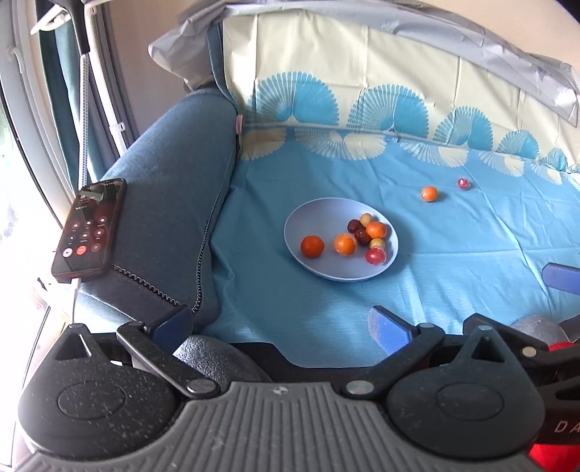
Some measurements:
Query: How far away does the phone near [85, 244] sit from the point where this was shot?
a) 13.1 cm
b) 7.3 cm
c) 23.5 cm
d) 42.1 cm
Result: c)
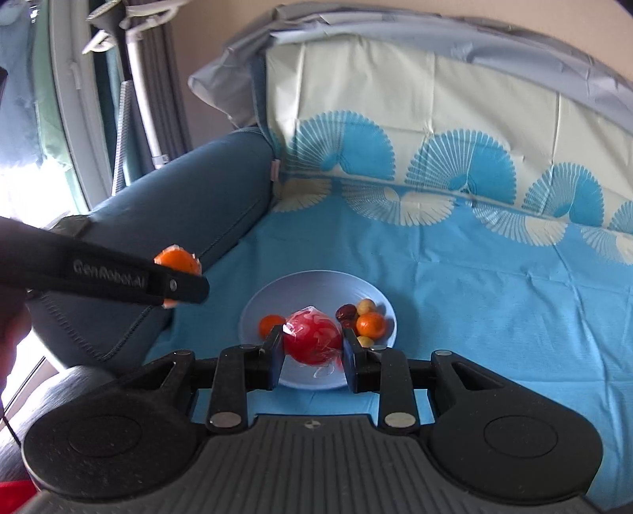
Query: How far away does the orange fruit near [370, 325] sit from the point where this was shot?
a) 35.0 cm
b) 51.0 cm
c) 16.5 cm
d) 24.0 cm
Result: a)
